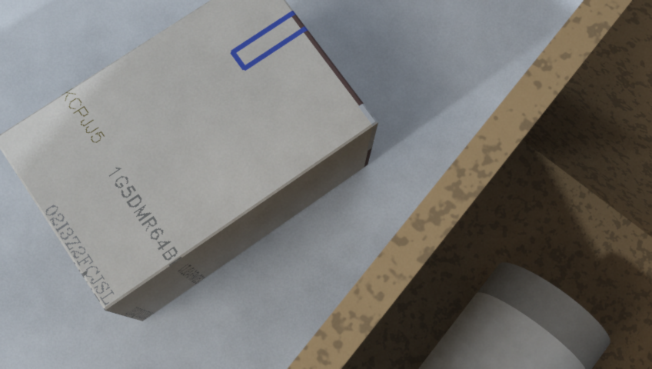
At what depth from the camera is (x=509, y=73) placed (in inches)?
14.38

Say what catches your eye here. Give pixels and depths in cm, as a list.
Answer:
- box [190,150]: 29.0 cm

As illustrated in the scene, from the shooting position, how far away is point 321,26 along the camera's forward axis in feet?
1.212

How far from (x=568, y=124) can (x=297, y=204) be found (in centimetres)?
11.2

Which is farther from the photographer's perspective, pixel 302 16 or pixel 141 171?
pixel 302 16

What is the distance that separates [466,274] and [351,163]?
6.9 cm

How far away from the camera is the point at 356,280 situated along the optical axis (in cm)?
34.4

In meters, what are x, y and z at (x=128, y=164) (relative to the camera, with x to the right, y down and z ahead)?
(-0.070, -0.007, 0.289)

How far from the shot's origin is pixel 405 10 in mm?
372

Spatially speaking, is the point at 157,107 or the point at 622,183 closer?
the point at 157,107

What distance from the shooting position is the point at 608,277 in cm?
34.2

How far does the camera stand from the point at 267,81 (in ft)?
0.972

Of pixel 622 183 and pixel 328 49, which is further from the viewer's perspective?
pixel 328 49

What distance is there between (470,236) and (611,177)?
0.062m

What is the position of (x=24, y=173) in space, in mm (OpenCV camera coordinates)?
(-107, -4, 288)

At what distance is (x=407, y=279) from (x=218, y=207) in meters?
0.125

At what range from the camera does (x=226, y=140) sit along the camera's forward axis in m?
0.291

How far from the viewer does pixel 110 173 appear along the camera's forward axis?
288mm
